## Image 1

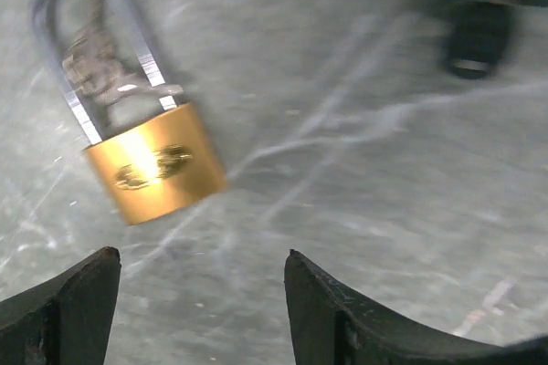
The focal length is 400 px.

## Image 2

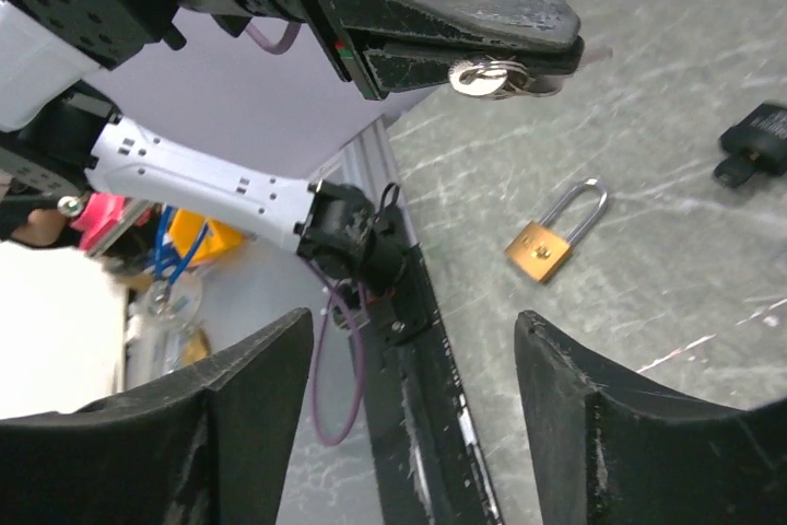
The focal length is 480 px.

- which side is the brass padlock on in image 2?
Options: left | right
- right
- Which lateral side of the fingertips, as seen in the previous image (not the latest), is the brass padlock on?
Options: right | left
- left
